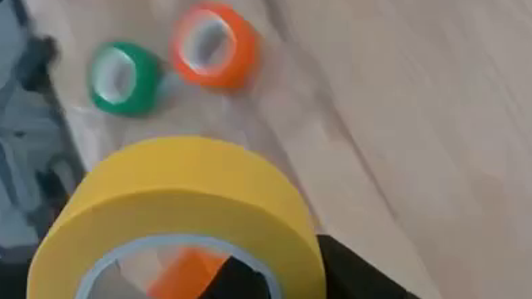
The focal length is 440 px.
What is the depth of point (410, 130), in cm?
28.0
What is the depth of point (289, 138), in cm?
32.0
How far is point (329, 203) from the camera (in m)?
0.30
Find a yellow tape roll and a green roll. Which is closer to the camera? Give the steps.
Yellow tape roll: at (182, 186), depth ~ 7.4 cm
Green roll: at (125, 76), depth ~ 36.0 cm
Compare the depths: 7.4 < 36.0
Closer: yellow tape roll
